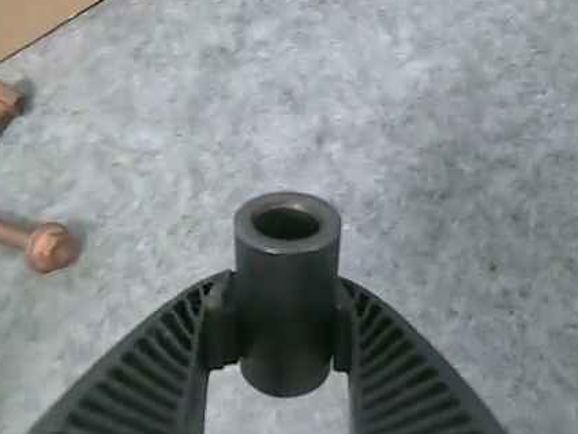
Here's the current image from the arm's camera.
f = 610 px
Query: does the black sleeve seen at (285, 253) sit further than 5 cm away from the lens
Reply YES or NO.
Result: YES
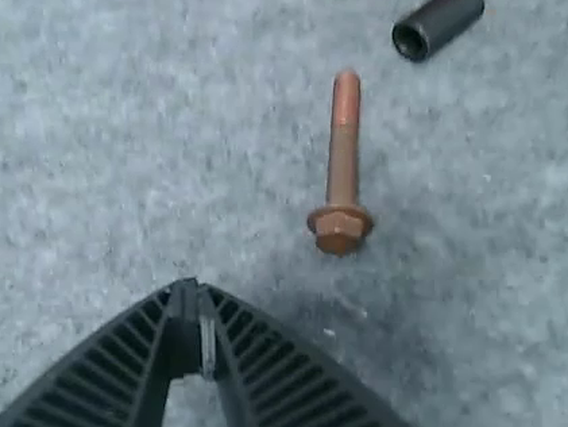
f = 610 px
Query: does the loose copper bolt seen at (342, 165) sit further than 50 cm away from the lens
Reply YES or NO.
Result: NO
